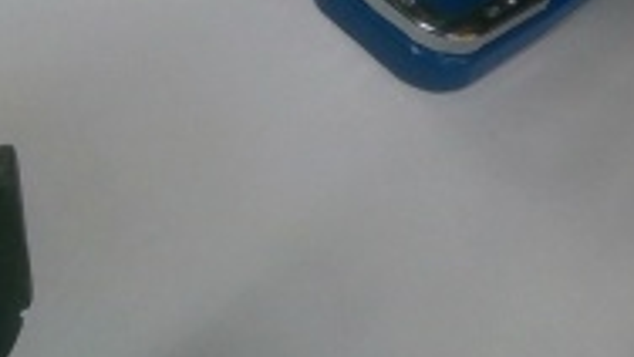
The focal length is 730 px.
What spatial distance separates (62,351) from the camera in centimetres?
14.5

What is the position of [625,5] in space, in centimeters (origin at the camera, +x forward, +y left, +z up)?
(24.8, -10.3, 5.8)

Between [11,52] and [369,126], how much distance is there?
3.82 inches

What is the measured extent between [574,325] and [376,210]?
5.2 cm

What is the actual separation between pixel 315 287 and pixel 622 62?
0.427ft

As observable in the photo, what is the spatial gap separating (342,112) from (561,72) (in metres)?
0.07

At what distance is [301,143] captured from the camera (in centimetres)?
18.8

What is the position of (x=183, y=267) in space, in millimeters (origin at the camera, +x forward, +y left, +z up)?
(162, 30, -20)

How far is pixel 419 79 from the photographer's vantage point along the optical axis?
204 millimetres

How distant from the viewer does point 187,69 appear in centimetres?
19.5

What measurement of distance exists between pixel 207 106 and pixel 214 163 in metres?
0.02

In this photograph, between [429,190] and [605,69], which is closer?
[429,190]

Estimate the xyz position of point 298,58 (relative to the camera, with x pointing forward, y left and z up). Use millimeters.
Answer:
(205, 6, 34)

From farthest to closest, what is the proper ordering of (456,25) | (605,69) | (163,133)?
(605,69)
(456,25)
(163,133)

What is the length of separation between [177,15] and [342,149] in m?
0.06

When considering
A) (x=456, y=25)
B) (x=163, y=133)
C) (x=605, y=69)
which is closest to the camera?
(x=163, y=133)

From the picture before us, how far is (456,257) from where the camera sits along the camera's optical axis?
177 millimetres

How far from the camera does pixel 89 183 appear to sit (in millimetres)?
169

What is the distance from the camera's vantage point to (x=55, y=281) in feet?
0.50

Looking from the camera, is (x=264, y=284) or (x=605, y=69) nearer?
(x=264, y=284)

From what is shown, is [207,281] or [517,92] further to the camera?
[517,92]

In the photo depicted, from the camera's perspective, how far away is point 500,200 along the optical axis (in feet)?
0.62

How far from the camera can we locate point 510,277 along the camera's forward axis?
17.6 cm
